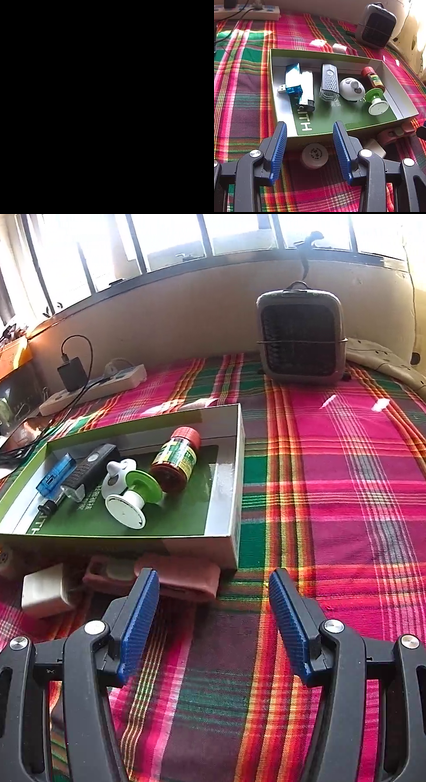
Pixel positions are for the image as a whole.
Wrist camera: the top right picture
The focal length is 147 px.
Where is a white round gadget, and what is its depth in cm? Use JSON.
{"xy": [351, 89], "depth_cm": 22.8}
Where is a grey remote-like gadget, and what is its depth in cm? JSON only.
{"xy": [329, 83], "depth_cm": 21.5}
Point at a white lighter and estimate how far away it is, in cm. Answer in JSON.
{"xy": [307, 90], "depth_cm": 21.1}
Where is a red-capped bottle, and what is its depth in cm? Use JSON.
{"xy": [373, 77], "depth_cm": 24.7}
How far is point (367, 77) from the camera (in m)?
0.256
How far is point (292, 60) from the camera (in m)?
0.246
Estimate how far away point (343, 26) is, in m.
0.512
